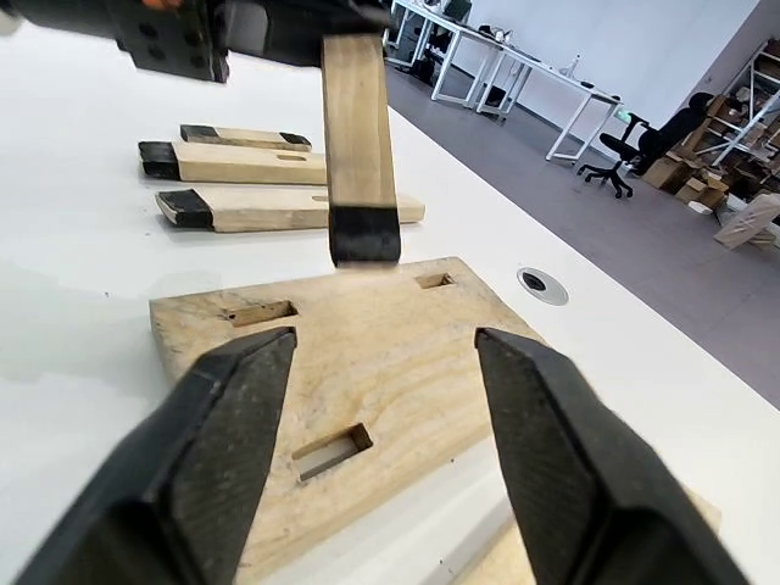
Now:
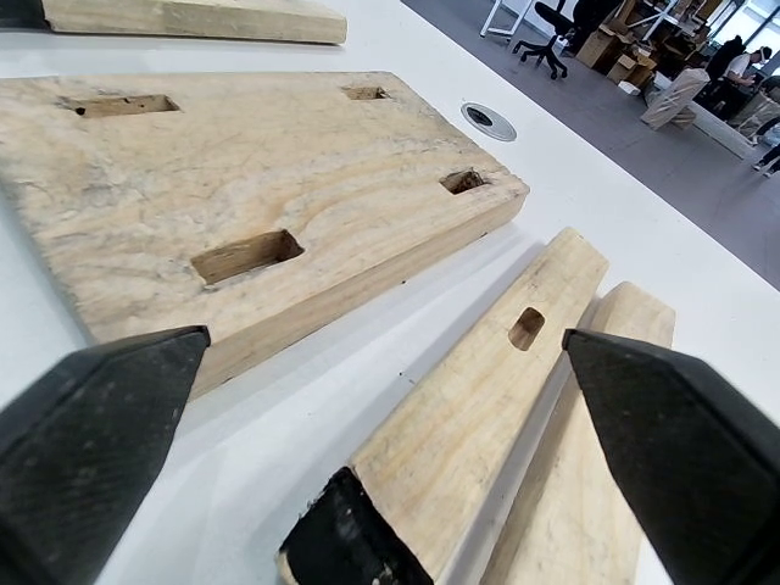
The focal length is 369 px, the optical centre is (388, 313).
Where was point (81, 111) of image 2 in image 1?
[232, 318]
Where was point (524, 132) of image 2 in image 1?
[576, 292]
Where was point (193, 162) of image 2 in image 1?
[302, 362]
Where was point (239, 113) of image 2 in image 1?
[337, 313]
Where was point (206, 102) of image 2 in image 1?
[316, 305]
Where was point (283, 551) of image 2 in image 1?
out of view
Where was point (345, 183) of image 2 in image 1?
[410, 375]
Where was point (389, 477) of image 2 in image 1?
out of view
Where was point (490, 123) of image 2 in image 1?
[543, 287]
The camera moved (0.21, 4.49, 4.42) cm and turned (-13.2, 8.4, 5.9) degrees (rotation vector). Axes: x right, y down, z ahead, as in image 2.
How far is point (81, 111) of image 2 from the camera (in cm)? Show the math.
In image 1: (232, 318)
Lens distortion: small
Corrected for the turn = (232, 318) rotated by (13.2, -8.4, -5.9) degrees = (156, 250)
Disparity in y = 250 - 111 = 139 px
Pixels from centre = 250 - 313 = -63 px
Depth = (focal length * move down - pixels from centre * move ahead) / disparity = (369 * 4.49 - (-63) * 4.42) / 139 = (1656.81 - (-278.46)) / 139 = 1935.27 / 139 = 13.9 cm
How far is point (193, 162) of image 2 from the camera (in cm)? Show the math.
In image 1: (302, 362)
Lens distortion: small
Corrected for the turn = (302, 362) rotated by (13.2, -8.4, -5.9) degrees = (245, 289)
Disparity in y = 289 - 162 = 127 px
Pixels from centre = 289 - 313 = -24 px
Depth = (focal length * move down - pixels from centre * move ahead) / disparity = (369 * 4.49 - (-24) * 4.42) / 127 = (1656.81 - (-106.08)) / 127 = 1762.89 / 127 = 13.9 cm
